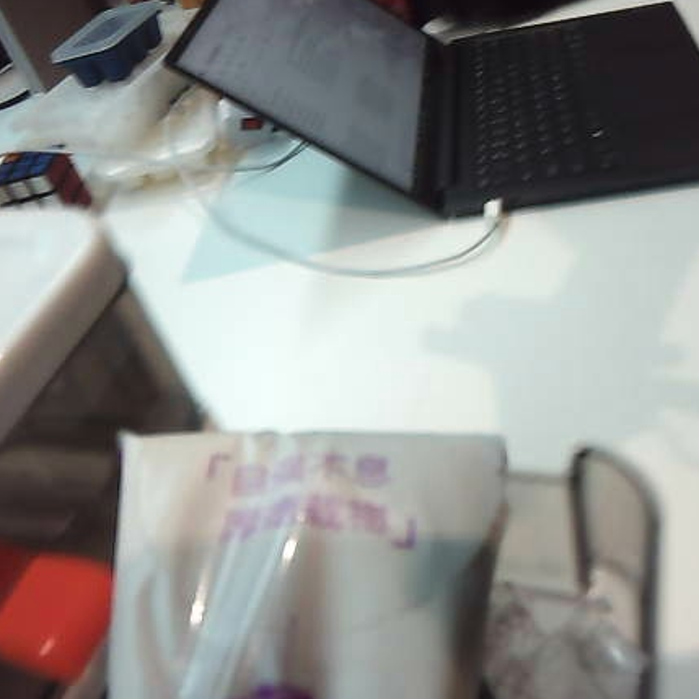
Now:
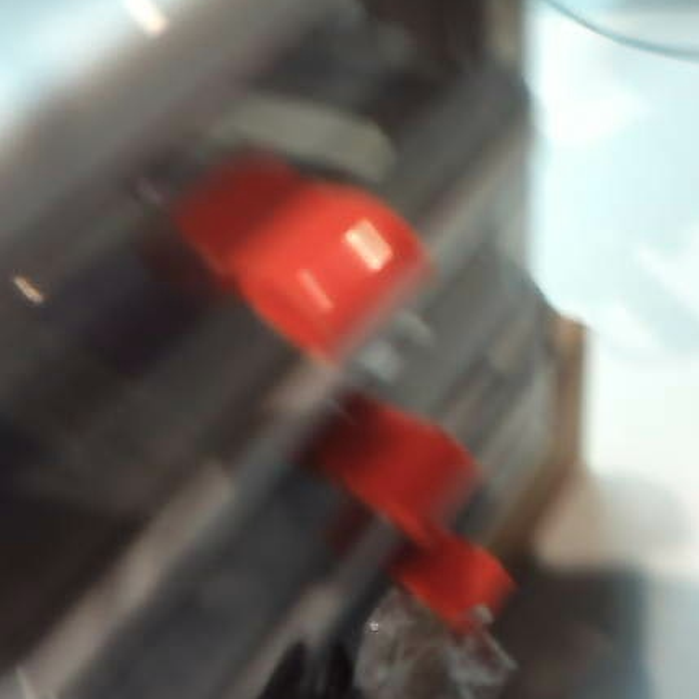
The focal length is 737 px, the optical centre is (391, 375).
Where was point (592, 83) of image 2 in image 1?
[317, 311]
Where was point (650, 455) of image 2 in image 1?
hidden
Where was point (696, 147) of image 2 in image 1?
[409, 345]
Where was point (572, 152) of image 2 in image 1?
[314, 370]
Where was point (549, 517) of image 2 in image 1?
out of view
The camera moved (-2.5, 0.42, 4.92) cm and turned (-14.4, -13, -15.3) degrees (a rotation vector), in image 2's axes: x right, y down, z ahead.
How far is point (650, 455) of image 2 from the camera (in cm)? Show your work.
Match in image 1: hidden, so can't triangulate
Estimated depth ≈ 29.3 cm
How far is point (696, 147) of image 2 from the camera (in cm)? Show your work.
Match in image 1: (409, 345)
Lens distortion: small
With the camera's turn undone = (409, 345) rotated by (14.4, 13, 15.3) degrees = (618, 181)
Disparity in x = 618 − 696 = -78 px
Pixels from centre = 618 − 391 = 227 px
Depth = (focal length × move right − pixels from centre × move ahead) / disparity = (737 × (-2.5) − 227 × 4.92) / (-78) = (-1842.5 − 1116.84) / (-78) = -2959.34 / (-78) = 37.9 cm
